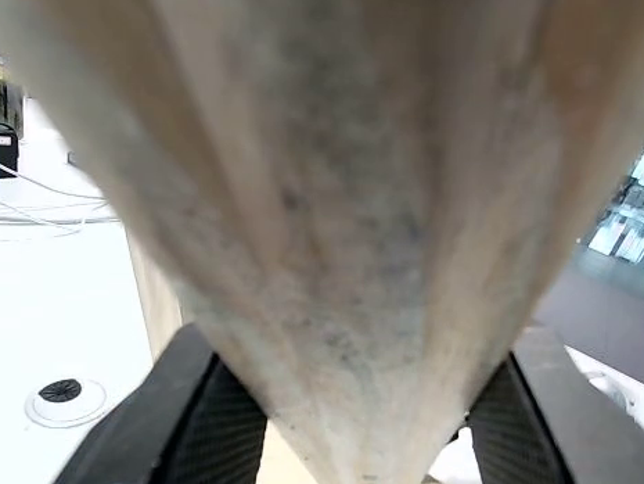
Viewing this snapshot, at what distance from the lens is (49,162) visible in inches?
33.13

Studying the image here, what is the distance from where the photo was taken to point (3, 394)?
35.2 cm

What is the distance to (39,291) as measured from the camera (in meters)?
0.488

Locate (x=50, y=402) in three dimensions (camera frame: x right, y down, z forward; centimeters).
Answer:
(-21.7, 13.0, 34.9)

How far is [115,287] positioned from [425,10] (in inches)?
22.18

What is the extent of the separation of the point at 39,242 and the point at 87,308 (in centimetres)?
16.8

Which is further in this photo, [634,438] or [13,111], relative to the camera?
[13,111]

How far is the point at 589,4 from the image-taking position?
0.103ft

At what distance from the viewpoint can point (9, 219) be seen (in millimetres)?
616

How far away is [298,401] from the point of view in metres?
0.069

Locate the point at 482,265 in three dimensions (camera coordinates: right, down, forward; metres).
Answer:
(0.019, 0.003, 0.047)

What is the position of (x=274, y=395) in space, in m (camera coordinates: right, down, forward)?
(-0.008, 0.026, 0.070)

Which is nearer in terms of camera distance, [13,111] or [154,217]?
[154,217]

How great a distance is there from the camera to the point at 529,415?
53 millimetres

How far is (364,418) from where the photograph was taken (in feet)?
0.225

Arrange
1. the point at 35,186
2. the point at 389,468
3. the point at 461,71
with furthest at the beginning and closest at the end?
the point at 35,186 → the point at 389,468 → the point at 461,71

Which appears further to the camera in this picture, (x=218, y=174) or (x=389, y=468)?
(x=389, y=468)

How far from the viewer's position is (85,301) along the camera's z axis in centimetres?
49.1

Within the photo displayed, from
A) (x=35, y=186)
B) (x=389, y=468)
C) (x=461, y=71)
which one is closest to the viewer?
(x=461, y=71)

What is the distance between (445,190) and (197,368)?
0.155 feet

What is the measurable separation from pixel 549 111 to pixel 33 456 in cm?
38.7

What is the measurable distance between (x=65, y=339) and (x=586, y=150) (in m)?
0.487

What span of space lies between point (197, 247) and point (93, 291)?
52.9 cm
